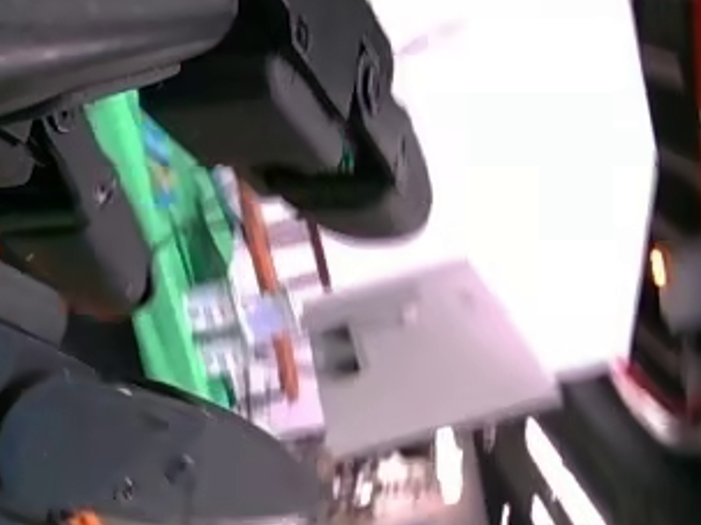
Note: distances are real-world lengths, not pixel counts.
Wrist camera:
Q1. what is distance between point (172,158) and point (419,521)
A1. Roughly 4.15 m in a straight line.

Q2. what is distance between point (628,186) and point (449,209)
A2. Roughly 0.42 m in a straight line.

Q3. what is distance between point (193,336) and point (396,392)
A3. Roughly 0.50 m in a straight line.

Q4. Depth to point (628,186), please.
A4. 2.15 m or so.

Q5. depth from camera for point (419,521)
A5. Around 4.88 m.

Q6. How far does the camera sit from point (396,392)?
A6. 1.43 m.

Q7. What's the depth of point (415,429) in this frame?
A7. Estimated at 1.35 m.

